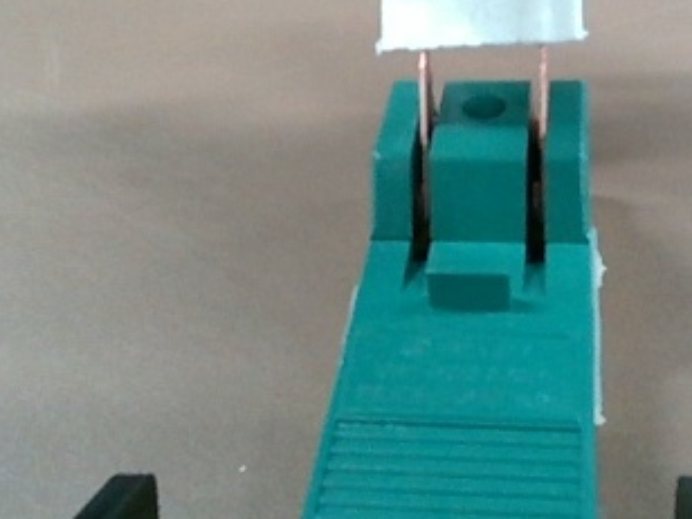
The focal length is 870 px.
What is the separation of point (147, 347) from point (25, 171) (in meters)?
0.089

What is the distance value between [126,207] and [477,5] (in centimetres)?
12.1

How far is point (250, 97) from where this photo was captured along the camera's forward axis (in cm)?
27.8

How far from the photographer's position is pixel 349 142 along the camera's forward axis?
25.3cm

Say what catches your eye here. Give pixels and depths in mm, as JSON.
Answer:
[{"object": "switch", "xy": [459, 425], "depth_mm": 137}]

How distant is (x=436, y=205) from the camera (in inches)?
6.45

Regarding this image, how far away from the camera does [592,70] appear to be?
26.3 centimetres

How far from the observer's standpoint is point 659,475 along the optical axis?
160 millimetres

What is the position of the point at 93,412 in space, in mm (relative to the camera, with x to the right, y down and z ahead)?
(-52, 32, 194)

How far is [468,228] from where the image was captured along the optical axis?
164 mm

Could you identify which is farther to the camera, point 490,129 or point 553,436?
point 490,129

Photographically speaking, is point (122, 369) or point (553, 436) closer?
point (553, 436)

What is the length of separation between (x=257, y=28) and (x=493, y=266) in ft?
0.618

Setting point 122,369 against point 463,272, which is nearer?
point 463,272

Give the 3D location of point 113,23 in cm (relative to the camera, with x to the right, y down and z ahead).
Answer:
(-8.5, -8.7, 33.0)

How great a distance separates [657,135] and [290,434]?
13.1 centimetres

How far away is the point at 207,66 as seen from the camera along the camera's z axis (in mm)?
296

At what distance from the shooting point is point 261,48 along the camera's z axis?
0.301 metres
